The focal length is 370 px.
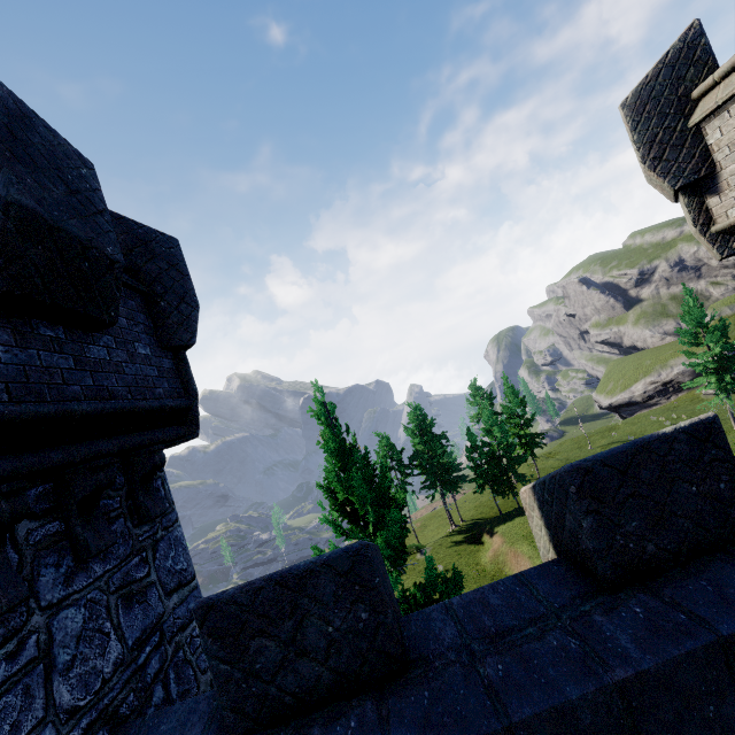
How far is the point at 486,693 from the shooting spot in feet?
7.63

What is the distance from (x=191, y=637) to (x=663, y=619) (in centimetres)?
499

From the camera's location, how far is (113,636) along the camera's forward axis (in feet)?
11.4

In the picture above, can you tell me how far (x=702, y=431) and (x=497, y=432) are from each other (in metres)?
34.1

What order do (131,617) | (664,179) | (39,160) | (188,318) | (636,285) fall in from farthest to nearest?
1. (636,285)
2. (664,179)
3. (188,318)
4. (131,617)
5. (39,160)

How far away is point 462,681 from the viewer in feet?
8.09

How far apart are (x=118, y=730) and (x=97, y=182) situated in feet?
17.0

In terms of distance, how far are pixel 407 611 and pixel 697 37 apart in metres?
11.8

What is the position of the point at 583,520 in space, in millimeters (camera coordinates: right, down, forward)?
(1684, 1193, 2859)

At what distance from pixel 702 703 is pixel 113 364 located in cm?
549

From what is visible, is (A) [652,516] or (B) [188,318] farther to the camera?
(B) [188,318]

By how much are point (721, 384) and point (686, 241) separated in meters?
59.6

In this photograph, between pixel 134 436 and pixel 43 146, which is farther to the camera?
pixel 134 436

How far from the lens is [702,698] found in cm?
215

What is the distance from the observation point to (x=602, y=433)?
52.6m

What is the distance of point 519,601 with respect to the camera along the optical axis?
3037 millimetres

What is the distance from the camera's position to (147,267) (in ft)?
17.8

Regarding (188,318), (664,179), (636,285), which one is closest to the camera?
(188,318)

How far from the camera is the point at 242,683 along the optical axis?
2.64 m

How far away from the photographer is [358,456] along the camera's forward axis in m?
9.00

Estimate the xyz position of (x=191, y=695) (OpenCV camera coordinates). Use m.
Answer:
(-2.04, 3.80, 4.25)

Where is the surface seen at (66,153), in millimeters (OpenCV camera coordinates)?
(-2887, -2051, 3520)

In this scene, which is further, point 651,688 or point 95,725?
point 95,725
